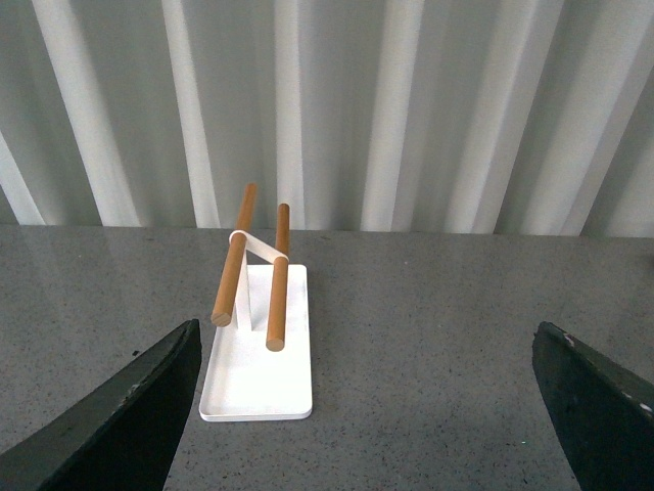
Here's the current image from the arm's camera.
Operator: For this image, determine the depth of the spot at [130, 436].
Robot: Roughly 70 millimetres.
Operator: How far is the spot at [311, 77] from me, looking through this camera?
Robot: Roughly 564 millimetres.
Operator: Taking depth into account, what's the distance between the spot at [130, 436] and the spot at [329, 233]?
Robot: Roughly 640 millimetres.
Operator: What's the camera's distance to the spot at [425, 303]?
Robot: Roughly 553 millimetres.
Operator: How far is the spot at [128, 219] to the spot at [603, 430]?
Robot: Roughly 730 millimetres.
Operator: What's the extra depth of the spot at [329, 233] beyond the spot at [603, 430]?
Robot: Roughly 628 millimetres.
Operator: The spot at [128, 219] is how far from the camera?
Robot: Roughly 688 millimetres.
